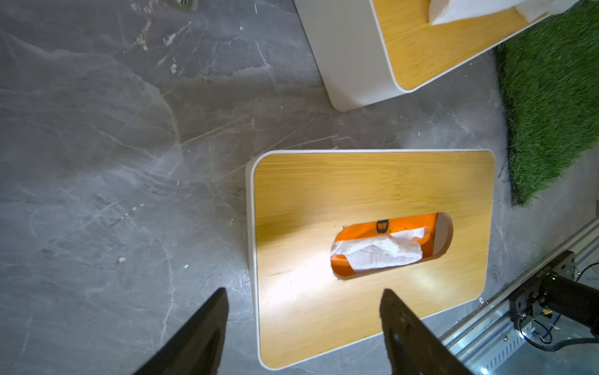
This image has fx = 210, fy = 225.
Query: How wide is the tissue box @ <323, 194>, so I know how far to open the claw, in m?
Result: 0.126
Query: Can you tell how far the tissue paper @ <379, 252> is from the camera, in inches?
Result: 5.8
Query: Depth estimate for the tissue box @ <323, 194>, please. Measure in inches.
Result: 5.1
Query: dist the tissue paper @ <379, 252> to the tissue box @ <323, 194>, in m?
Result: 0.060
